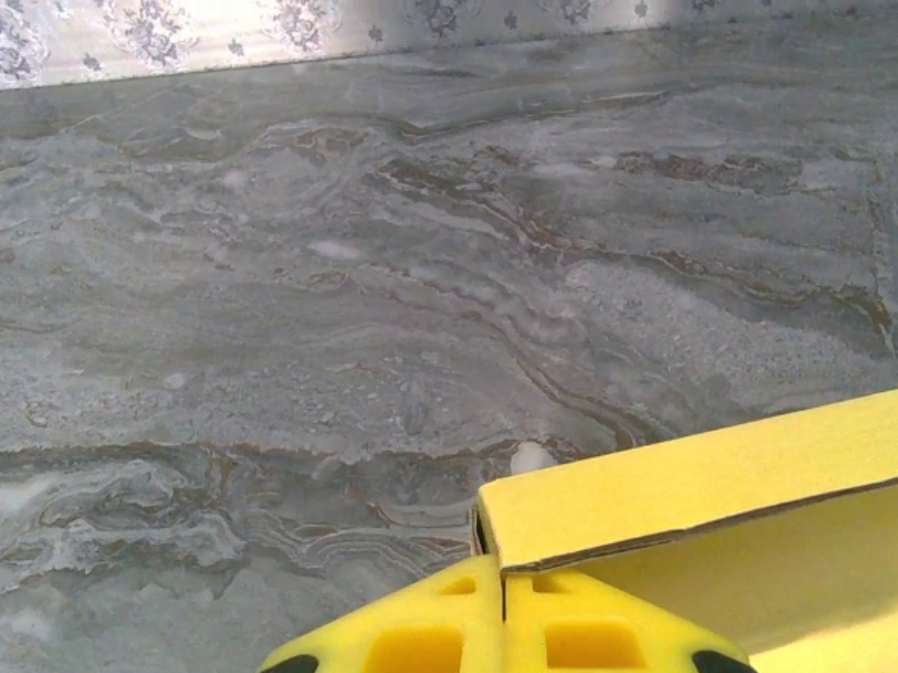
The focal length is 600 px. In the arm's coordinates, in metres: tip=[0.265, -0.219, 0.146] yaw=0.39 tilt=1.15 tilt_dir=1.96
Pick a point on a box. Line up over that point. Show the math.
Box: at (817, 588)
Going straight down, the gripper lands at: (500, 592)
Offset right in the image ≈ 0.068 m
Offset up in the image ≈ 0.013 m
Image right, in the arm's axes = (cos(yaw), sin(yaw)) = (cos(0.39), sin(0.39)) = (0.925, 0.380)
Image up, in the arm's axes = (-sin(yaw), cos(yaw)) = (-0.380, 0.925)
Move = offset right × image right + offset up × image up = 0.068 × (0.925, 0.380) + 0.013 × (-0.380, 0.925) = (0.058, 0.038) m
New position = tip + move = (0.265, -0.219) + (0.058, 0.038) = (0.323, -0.181) m
Distance to move = √(0.058² + 0.038²) = 0.069 m
Lined up to begin with (within 0.02 m)? 0.069 ≥ 0.02, so no
